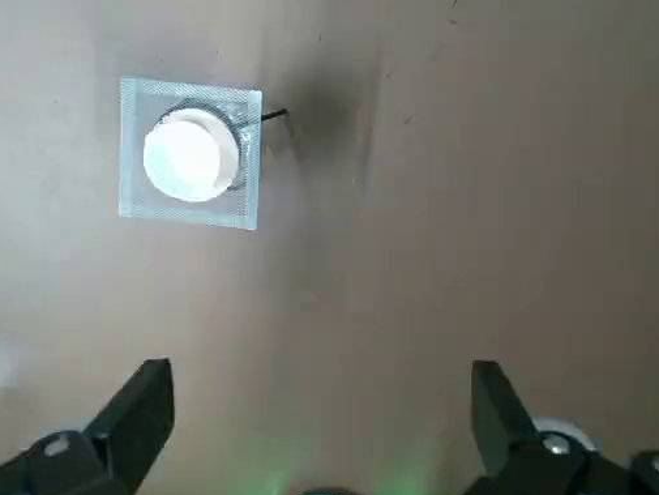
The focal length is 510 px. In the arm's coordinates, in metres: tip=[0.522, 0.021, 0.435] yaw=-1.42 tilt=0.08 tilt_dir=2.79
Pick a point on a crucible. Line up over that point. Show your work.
Crucible: pixel (187, 154)
Spot straight below the gripper: (363, 165)
Error right in the picture ≈ -0.146 m
Error up in the picture ≈ 0.031 m
Picture right, in the arm's axes = (cos(yaw), sin(yaw)) = (cos(-1.42), sin(-1.42)) = (0.150, -0.989)
Picture up, in the arm's axes = (-sin(yaw), cos(yaw)) = (0.989, 0.150)
Move = error right * picture right + error up * picture up = -0.146 * (0.150, -0.989) + 0.031 * (0.989, 0.150) = (0.009, 0.149) m
New position = tip + move = (0.522, 0.021) + (0.009, 0.149) = (0.531, 0.170) m
Length of the move = sqrt(0.009^2 + 0.149^2) = 0.149 m
Lined up before moving (within 0.02 m)? 0.149 >= 0.02, so no
